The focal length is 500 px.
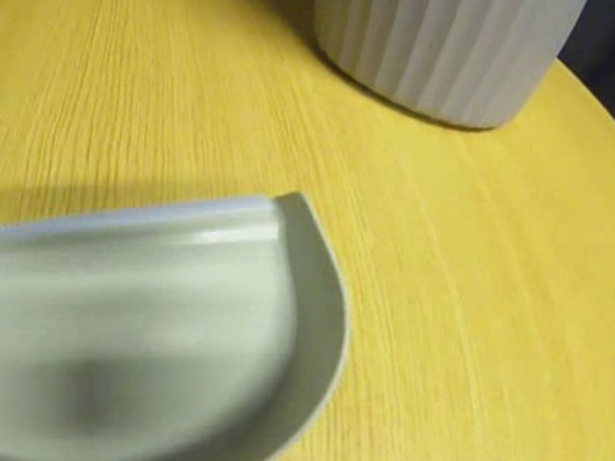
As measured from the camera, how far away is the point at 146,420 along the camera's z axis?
16.7 cm

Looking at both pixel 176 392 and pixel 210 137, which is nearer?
pixel 176 392

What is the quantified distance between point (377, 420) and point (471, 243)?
0.455 feet

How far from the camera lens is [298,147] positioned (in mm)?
301

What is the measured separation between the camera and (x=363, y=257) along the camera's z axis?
25.9 centimetres

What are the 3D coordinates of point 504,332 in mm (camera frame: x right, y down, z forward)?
(117, 56, 256)

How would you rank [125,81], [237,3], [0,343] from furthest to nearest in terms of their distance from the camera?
[237,3], [125,81], [0,343]

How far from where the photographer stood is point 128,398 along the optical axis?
6.71 inches

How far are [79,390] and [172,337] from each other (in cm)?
4.6

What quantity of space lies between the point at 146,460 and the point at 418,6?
0.323 m

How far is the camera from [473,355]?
0.240 m

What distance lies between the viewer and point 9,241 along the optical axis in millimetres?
173

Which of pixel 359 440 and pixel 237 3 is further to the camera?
pixel 237 3

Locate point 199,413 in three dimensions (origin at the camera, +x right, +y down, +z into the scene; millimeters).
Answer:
(-39, 81, 175)

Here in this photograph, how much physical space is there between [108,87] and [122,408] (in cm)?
24.6

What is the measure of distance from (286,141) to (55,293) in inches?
7.00

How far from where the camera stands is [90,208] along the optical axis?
23.5 centimetres

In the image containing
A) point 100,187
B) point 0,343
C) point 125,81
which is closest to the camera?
point 0,343

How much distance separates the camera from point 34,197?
0.758ft

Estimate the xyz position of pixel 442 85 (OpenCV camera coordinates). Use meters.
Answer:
(0.106, -0.116, 0.328)

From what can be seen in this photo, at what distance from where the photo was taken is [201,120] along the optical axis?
298 millimetres

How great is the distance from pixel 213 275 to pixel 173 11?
1.056ft
